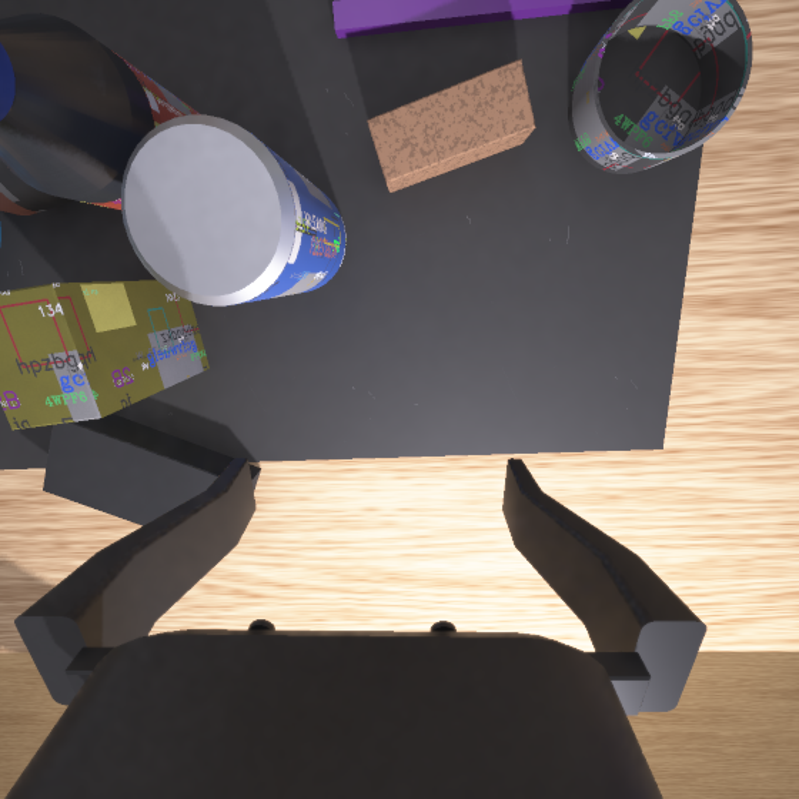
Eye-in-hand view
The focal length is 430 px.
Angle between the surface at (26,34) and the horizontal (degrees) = 59
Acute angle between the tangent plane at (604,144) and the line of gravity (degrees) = 0
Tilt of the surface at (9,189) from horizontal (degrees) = 39
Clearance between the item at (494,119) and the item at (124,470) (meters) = 0.21
